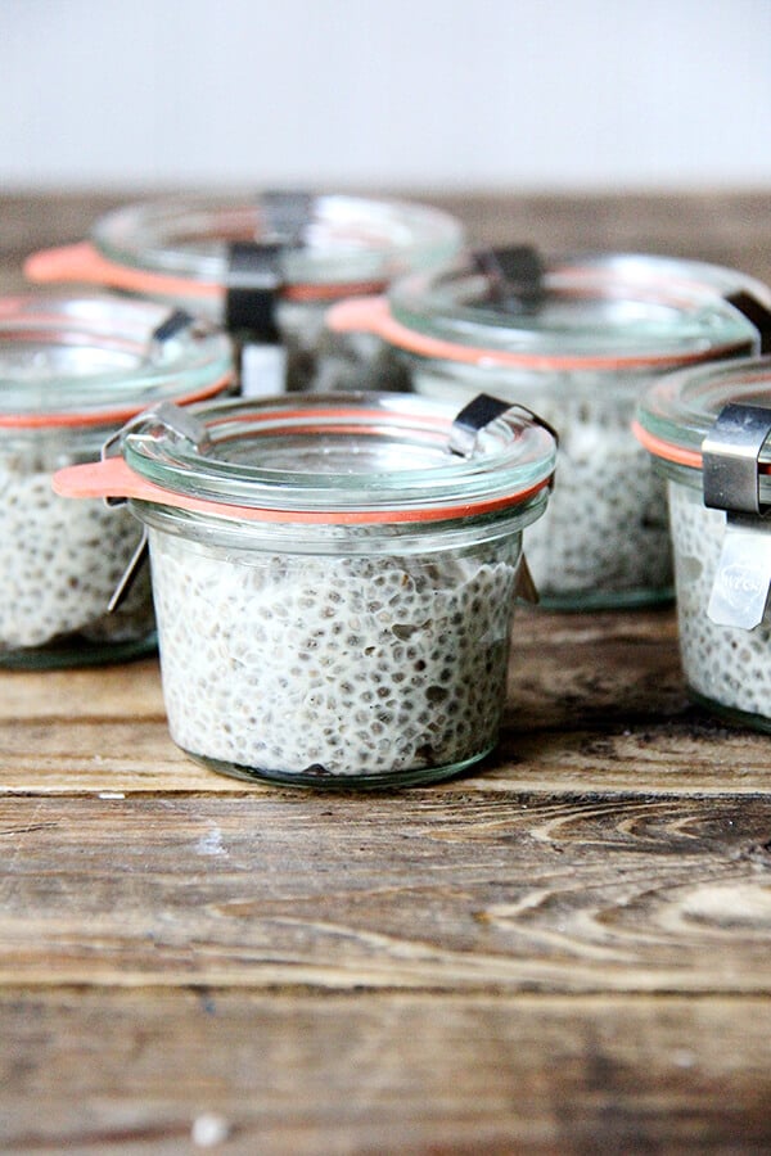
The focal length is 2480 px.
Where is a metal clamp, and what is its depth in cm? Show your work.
Position in the image: (166, 423)
Edge pixels: (109, 613), (171, 402)
Apparent size = √((171 − 109)² + (613 − 402)²) = 220 px
True size ≈ 3.6 cm
Depth = focal length × true size / apparent size = 2480 × 3.6 / 220 = 40.6 cm
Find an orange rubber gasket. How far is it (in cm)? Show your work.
Position in the image: (149, 492)
Edge pixels: (53, 484), (539, 492)
Apparent size = √((539 − 53)² + (492 − 484)²) = 486 px
True size ≈ 7.5 cm
Depth = focal length × true size / apparent size = 2480 × 7.5 / 486 = 38.3 cm
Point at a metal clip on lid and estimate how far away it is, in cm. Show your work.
Position in the image: (468, 445)
Edge pixels: (478, 396), (530, 601)
Apparent size = √((530 − 478)² + (601 − 396)²) = 211 px
True size ≈ 3.5 cm
Depth = focal length × true size / apparent size = 2480 × 3.5 / 211 = 41.1 cm
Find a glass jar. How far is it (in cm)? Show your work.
Position in the image: (333, 578)
Edge pixels: (67, 470), (506, 663)
Apparent size = √((506 − 67)² + (663 − 470)²) = 480 px
True size ≈ 7.4 cm
Depth = focal length × true size / apparent size = 2480 × 7.4 / 480 = 38.2 cm
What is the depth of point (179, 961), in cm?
34.7
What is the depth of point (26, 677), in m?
0.44
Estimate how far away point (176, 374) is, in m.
0.44
